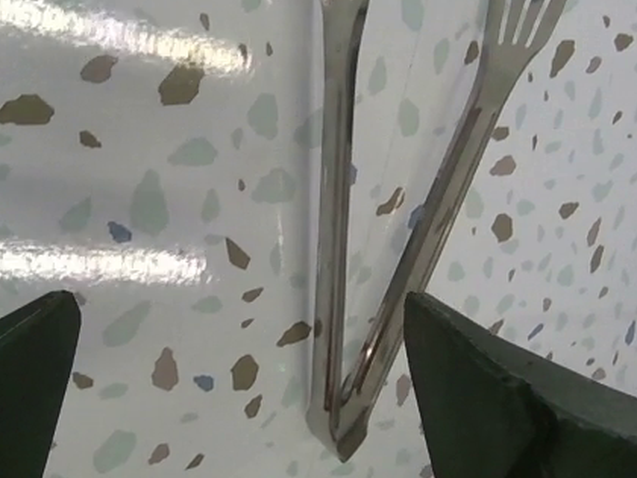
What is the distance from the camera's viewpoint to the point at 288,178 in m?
0.261

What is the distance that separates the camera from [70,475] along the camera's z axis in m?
0.244

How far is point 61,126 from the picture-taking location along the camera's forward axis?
0.199 meters

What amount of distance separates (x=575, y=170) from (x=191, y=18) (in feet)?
0.888

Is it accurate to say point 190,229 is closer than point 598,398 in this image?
No

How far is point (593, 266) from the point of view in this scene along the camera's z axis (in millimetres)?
430

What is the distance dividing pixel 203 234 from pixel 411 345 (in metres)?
0.125

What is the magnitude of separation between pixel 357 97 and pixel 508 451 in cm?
20.1

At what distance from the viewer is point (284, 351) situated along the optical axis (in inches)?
11.41

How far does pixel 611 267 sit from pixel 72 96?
39.3 centimetres

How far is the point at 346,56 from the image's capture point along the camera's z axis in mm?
231

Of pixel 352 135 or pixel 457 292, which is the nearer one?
pixel 352 135

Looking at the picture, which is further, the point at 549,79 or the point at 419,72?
the point at 549,79

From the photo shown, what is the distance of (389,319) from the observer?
30.7 centimetres

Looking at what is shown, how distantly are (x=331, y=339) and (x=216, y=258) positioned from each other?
68 millimetres

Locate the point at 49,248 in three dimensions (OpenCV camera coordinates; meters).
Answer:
(-0.099, 0.003, 0.210)

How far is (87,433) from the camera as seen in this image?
0.242m

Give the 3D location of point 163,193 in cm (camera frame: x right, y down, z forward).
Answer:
(-6.1, -1.8, 22.9)

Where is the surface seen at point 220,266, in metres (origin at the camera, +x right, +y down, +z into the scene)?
(-0.043, 0.012, 0.255)

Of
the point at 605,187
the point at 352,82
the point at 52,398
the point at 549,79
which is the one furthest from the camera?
the point at 605,187

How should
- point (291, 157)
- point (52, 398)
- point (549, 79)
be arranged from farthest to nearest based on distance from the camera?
point (549, 79) > point (291, 157) > point (52, 398)

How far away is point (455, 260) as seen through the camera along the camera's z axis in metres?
0.342
